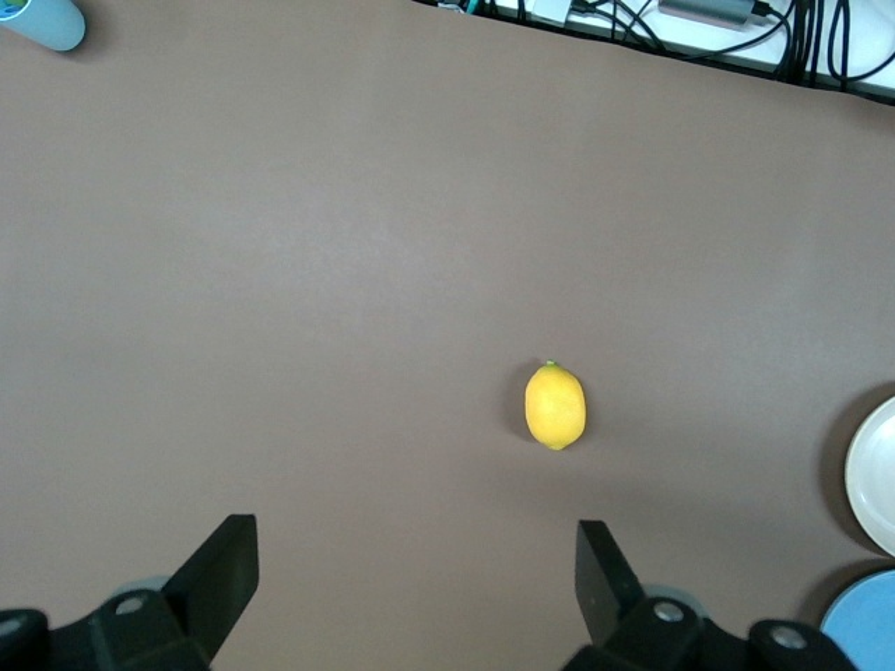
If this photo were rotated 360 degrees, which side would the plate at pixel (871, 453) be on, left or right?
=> right
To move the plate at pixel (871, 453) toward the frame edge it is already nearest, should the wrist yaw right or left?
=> left
